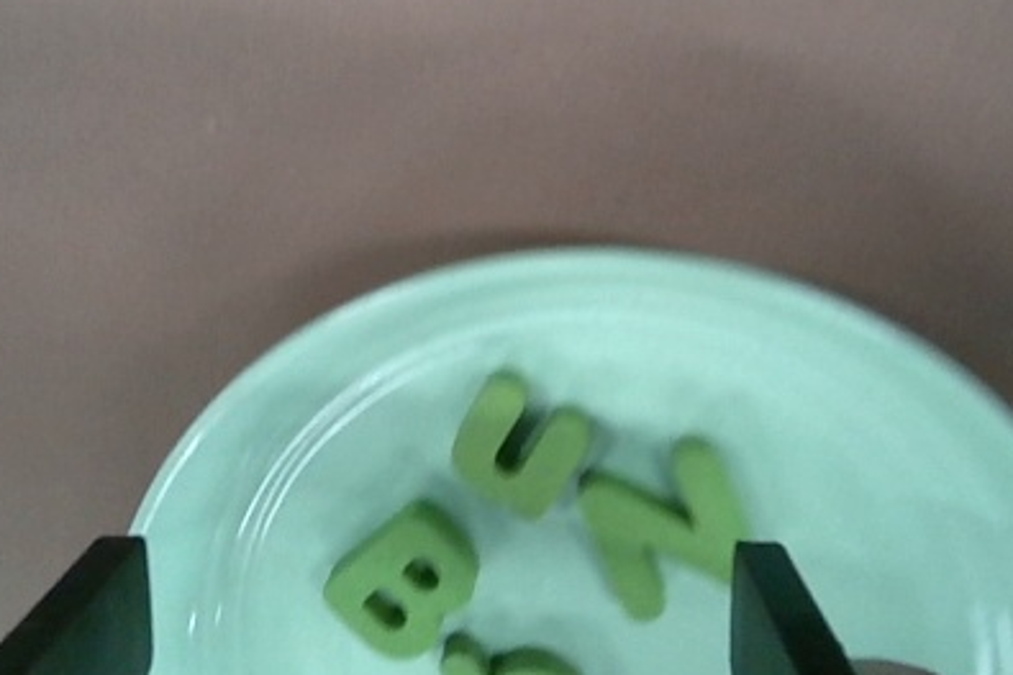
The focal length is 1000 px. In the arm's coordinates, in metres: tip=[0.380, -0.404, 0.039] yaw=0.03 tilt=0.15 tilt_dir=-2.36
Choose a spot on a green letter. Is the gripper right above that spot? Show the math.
Green letter: pixel (396, 589)
Going straight down, the gripper lands at: (474, 487)
Gap right in the picture ≈ -0.017 m
Gap up in the picture ≈ -0.020 m
Picture right, in the arm's axes = (cos(yaw), sin(yaw)) = (cos(0.03), sin(0.03)) = (1.000, 0.030)
Picture up, in the arm's axes = (-sin(yaw), cos(yaw)) = (-0.030, 1.000)
Move = gap right × picture right + gap up × picture up = -0.017 × (1.000, 0.030) + (-0.020) × (-0.030, 1.000) = (-0.016, -0.021) m
Goal = tip + move = (0.380, -0.404) + (-0.016, -0.021) = (0.364, -0.425) m
Length of the move = √((-0.016)² + (-0.021)²) = 0.026 m
Lined up (within 0.02 m)? 0.026 ≥ 0.02, so no
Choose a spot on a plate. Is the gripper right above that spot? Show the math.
Plate: pixel (947, 550)
Going straight down, the gripper lands at: (474, 487)
Gap right in the picture ≈ 0.093 m
Gap up in the picture ≈ -0.009 m
Picture right, in the arm's axes = (cos(yaw), sin(yaw)) = (cos(0.03), sin(0.03)) = (1.000, 0.030)
Picture up, in the arm's axes = (-sin(yaw), cos(yaw)) = (-0.030, 1.000)
Move = gap right × picture right + gap up × picture up = 0.093 × (1.000, 0.030) + (-0.009) × (-0.030, 1.000) = (0.093, -0.006) m
Goal = tip + move = (0.380, -0.404) + (0.093, -0.006) = (0.473, -0.410) m
Length of the move = √(0.093² + (-0.006)²) = 0.093 m
Lined up (within 0.02 m)? 0.093 ≥ 0.02, so no
